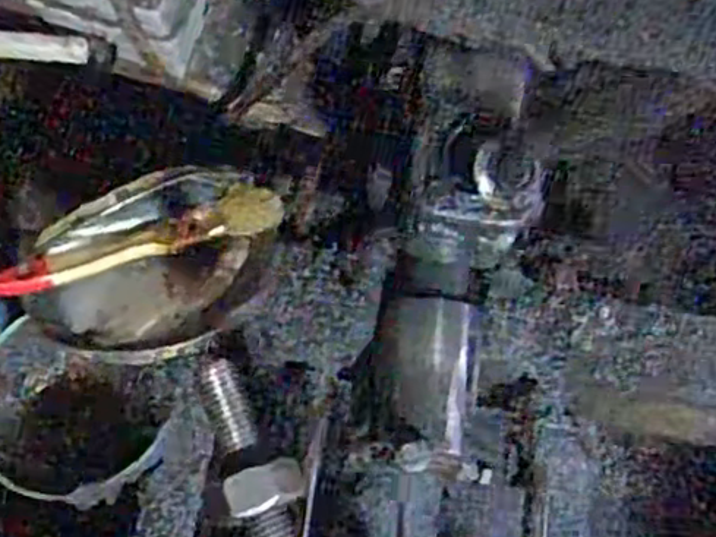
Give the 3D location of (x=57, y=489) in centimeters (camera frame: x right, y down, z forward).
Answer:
(-17.7, 13.1, 54.9)

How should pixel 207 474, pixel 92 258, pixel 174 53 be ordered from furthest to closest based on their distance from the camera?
pixel 174 53, pixel 207 474, pixel 92 258

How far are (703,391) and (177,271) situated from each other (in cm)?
33.0

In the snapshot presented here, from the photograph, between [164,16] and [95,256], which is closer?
[95,256]

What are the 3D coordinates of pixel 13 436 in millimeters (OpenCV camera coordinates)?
(-209, 102, 564)

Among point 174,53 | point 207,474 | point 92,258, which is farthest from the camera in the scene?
point 174,53

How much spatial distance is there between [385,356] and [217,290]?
0.358ft

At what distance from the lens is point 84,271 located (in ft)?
1.806

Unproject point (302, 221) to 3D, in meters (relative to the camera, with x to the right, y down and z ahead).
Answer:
(-0.034, -0.029, 0.572)

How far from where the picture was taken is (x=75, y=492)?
548mm

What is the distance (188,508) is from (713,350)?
1.159ft

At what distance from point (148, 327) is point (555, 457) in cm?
28.8

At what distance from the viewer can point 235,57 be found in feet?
2.265

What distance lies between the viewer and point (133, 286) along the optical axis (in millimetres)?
560

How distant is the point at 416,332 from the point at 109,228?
19.6 cm

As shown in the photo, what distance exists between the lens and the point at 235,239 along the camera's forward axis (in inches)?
22.40

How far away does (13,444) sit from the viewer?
56.0cm

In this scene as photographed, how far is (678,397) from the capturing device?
1.912ft

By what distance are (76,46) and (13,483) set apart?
32.1 centimetres

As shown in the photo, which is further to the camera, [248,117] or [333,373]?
[248,117]

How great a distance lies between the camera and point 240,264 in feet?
1.861

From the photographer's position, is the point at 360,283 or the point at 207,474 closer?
the point at 360,283

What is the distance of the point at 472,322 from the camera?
1.829 ft
